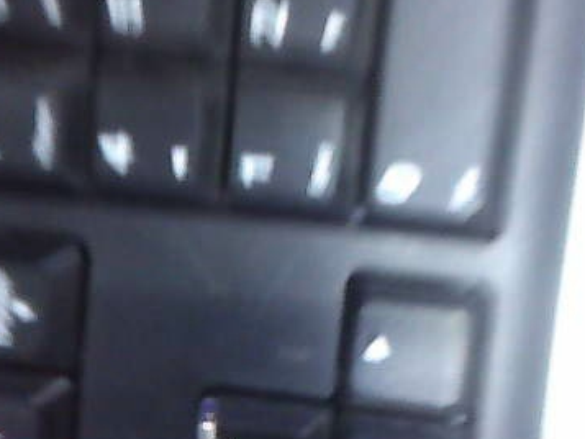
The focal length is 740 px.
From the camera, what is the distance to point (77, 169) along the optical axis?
9.9cm

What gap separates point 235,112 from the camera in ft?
0.315

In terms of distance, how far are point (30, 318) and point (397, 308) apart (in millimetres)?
50

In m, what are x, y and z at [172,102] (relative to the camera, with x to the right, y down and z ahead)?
(-0.016, -0.015, 0.096)

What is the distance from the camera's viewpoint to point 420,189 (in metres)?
0.095

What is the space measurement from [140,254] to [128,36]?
2.9cm

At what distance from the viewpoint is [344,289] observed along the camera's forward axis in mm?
100

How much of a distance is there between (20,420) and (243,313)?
0.112 ft

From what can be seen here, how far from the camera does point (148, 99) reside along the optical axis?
0.096 metres

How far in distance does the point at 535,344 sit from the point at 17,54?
3.10 inches

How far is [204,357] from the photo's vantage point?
0.337ft

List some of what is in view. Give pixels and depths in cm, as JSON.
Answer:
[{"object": "keyboard", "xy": [151, 135], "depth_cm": 9.6}]

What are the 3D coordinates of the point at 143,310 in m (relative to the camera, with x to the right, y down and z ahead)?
(-0.021, 0.013, 0.103)

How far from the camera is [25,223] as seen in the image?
0.336 ft

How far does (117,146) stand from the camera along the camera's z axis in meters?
0.097
